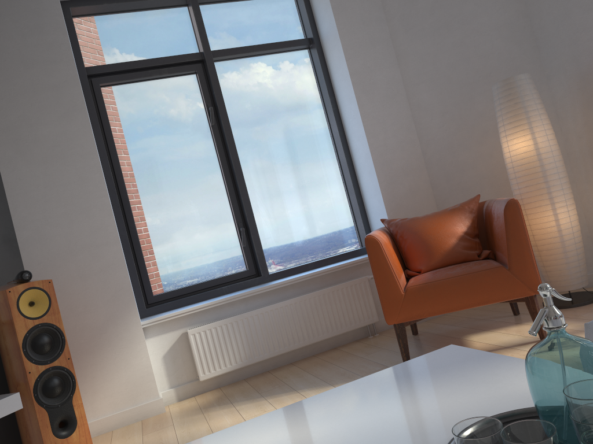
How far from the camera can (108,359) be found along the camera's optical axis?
10.8ft

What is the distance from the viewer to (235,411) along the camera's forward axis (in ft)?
9.75

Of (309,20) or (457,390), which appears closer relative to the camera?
(457,390)

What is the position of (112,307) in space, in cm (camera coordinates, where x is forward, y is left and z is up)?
(333, 119, -55)

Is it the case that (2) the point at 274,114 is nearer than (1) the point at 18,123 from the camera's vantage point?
No

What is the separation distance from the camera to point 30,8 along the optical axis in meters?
3.37

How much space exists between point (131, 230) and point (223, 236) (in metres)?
0.70

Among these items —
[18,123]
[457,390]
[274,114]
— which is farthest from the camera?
[274,114]

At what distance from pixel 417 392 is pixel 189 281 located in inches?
115

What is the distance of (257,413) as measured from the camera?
283 centimetres

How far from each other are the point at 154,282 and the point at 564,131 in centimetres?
319

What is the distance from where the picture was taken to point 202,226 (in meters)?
4.02

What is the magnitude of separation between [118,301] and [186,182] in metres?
1.11

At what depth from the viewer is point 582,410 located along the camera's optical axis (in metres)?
0.73

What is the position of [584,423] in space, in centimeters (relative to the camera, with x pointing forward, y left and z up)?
(73, -41, -29)

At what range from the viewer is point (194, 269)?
13.0 ft

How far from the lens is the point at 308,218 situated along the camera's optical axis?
4.29 metres

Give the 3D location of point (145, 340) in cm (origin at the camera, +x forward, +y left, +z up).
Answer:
(337, 99, -78)

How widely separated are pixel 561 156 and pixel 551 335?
289cm

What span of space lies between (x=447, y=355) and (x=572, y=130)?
2.79m

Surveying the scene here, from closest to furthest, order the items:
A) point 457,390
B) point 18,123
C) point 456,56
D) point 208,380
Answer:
1. point 457,390
2. point 18,123
3. point 208,380
4. point 456,56

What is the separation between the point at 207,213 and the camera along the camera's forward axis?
13.3ft
